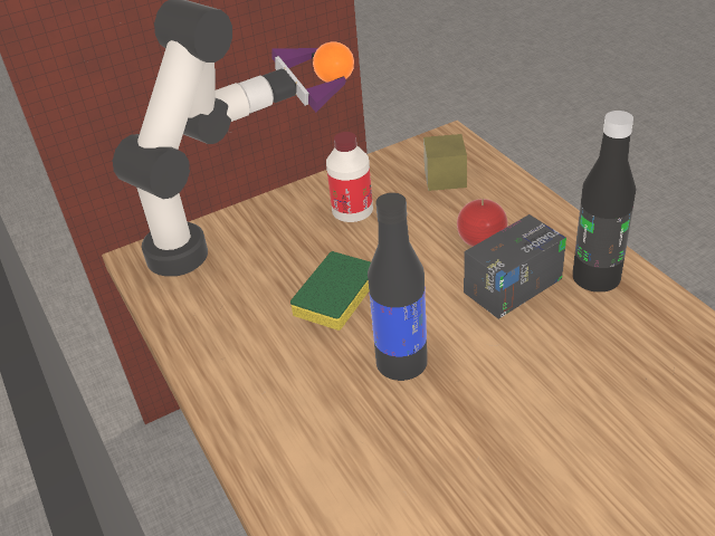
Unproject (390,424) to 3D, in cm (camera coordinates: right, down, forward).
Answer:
(3.6, 17.0, 90.6)

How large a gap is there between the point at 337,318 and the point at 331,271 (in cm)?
8.2

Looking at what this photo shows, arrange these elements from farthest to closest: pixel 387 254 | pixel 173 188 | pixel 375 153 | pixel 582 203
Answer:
1. pixel 375 153
2. pixel 173 188
3. pixel 582 203
4. pixel 387 254

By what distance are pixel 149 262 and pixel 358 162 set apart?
30.9 centimetres

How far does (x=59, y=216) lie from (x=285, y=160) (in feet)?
3.731

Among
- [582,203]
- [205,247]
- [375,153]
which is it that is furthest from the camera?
[375,153]

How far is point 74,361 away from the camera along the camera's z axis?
2.067 m

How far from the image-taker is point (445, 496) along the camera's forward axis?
2.735ft

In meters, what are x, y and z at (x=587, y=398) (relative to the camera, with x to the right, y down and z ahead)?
(0.251, 0.142, 0.912)

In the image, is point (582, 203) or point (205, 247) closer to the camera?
point (582, 203)

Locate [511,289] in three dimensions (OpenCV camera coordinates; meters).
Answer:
(0.183, 0.026, 0.997)

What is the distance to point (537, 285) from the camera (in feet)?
3.377

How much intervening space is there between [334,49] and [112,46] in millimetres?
395

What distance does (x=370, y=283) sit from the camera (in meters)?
0.879

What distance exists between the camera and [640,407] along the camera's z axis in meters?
0.897

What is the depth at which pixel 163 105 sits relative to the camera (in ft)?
3.344

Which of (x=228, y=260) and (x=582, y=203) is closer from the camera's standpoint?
(x=582, y=203)

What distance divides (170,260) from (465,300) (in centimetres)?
38.7

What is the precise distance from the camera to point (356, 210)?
3.839ft

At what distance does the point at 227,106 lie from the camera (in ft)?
3.885

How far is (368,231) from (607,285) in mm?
331

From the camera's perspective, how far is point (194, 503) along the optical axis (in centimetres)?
172.9

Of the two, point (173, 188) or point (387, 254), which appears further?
point (173, 188)
